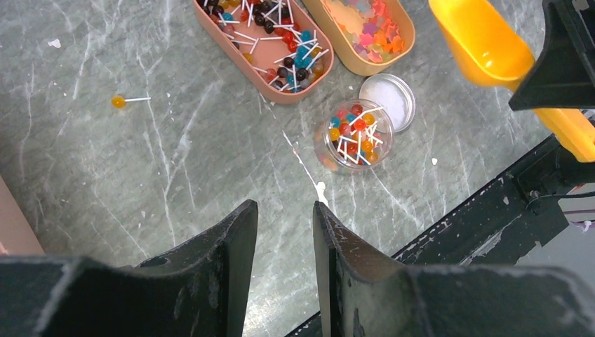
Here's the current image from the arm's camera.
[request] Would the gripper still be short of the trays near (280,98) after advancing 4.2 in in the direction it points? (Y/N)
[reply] Y
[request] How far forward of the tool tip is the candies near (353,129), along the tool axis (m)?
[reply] Around 0.184 m
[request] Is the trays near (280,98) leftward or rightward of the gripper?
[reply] Left
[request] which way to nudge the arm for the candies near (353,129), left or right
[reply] Right
